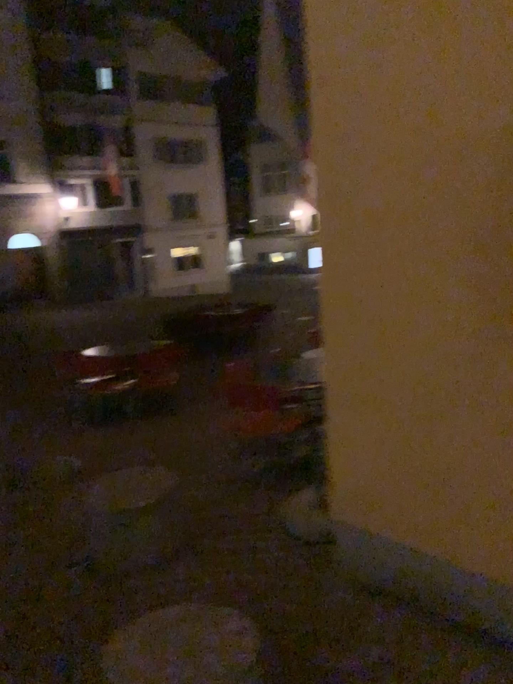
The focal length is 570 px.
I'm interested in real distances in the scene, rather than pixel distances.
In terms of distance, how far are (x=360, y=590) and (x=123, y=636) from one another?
117cm

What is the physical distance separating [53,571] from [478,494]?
2.16 metres

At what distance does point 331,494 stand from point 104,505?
1162 millimetres

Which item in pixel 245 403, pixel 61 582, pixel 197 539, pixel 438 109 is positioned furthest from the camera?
pixel 245 403

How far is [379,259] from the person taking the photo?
2.21 meters

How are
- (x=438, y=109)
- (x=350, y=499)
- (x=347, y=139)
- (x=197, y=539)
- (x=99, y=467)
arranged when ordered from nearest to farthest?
(x=438, y=109) < (x=347, y=139) < (x=350, y=499) < (x=197, y=539) < (x=99, y=467)

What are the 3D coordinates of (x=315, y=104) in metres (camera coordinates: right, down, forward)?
(0.24, -0.91, 2.27)

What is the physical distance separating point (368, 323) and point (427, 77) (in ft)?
2.99

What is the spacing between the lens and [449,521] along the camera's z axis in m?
2.21

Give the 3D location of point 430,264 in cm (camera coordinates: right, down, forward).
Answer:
(63, -25, 206)

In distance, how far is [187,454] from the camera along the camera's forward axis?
4.71 metres

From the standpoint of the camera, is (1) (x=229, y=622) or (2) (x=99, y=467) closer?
(1) (x=229, y=622)

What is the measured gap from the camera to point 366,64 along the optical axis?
2.08m

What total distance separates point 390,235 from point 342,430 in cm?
88

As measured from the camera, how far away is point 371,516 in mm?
2484

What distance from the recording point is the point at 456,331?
204 cm

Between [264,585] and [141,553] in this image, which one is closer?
[264,585]

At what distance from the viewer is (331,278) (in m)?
2.40

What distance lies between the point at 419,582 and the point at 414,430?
662 millimetres

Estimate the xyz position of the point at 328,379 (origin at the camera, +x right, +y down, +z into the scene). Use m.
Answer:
(0.33, 0.20, 2.54)

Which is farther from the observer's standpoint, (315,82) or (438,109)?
(315,82)

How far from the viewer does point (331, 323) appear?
2438 mm

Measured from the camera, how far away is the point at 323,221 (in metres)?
2.37
